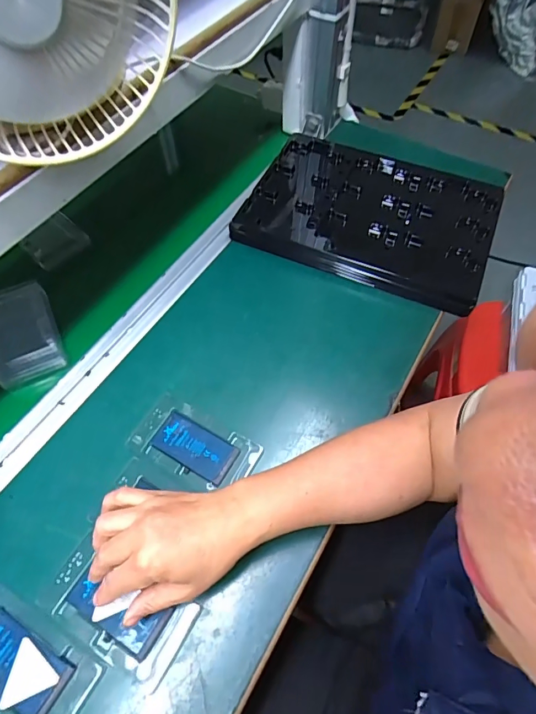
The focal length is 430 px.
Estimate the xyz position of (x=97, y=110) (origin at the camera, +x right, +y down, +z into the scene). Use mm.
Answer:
(-139, -201, 348)

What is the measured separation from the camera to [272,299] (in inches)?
22.04

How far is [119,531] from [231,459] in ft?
0.43

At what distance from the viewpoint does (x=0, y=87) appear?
0.29m

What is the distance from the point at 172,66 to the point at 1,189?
0.704 feet

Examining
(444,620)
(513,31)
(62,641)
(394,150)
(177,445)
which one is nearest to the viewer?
(444,620)

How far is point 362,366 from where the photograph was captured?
51.0 cm

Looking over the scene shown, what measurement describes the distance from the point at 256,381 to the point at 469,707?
1.147ft

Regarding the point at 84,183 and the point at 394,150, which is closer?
the point at 84,183

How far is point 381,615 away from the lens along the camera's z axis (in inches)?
18.87

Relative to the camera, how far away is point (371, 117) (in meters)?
1.79

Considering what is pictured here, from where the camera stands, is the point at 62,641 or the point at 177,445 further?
the point at 177,445

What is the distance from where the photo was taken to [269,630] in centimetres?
37.4

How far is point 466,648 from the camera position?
0.658ft

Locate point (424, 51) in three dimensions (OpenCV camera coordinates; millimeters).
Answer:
(651, -1273, 1782)

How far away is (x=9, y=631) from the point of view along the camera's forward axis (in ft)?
1.19

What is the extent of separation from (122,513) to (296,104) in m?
0.65

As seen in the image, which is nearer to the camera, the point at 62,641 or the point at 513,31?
the point at 62,641

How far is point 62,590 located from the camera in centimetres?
37.6

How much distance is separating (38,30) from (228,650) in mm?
476

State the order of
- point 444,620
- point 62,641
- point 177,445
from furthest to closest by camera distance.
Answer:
1. point 177,445
2. point 62,641
3. point 444,620

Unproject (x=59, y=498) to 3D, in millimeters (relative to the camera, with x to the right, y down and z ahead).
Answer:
(-206, 140, 424)

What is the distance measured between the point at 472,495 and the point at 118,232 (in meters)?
0.66
